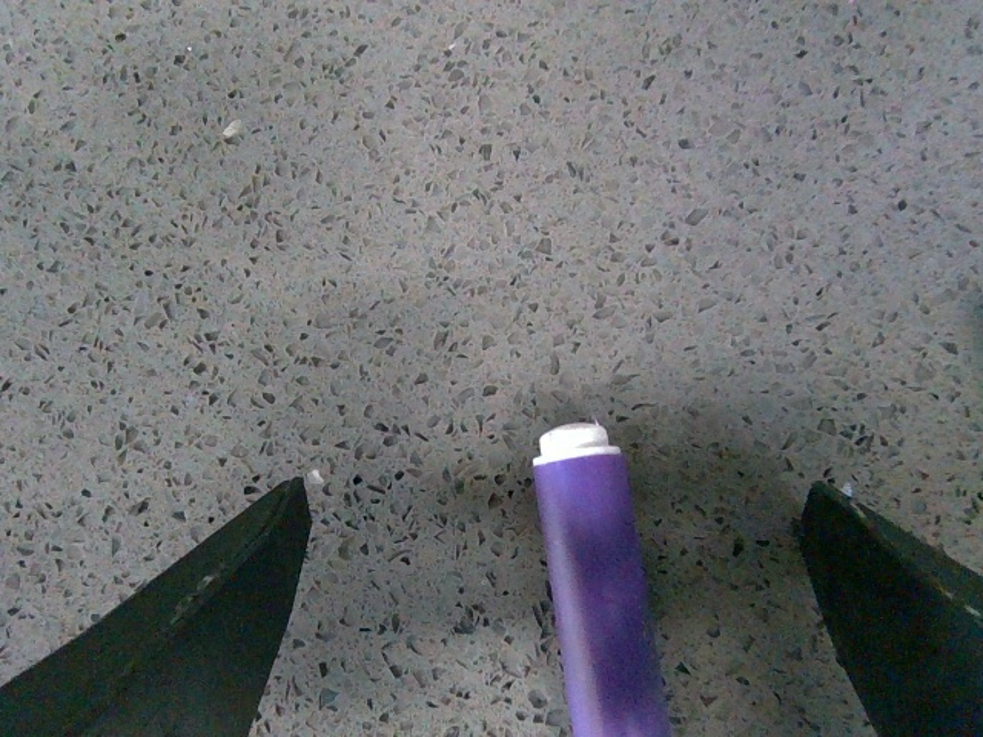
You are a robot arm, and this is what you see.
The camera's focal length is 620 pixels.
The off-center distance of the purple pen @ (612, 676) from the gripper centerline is 0.4 inches right.
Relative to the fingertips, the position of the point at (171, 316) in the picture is higher.
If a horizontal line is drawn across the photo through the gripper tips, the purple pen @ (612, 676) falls below it.
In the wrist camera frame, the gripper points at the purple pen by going down.
